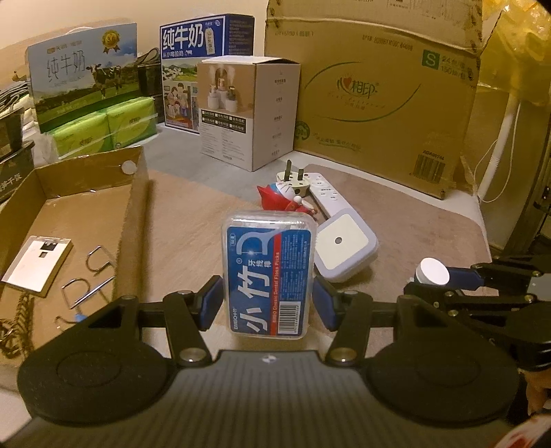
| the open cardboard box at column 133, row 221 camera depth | 24.2 centimeters |
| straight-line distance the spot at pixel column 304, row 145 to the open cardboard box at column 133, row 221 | 36.5 centimeters |
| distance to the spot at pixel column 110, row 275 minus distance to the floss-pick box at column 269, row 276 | 8.6 centimeters |
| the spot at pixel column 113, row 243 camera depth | 26.7 centimeters |
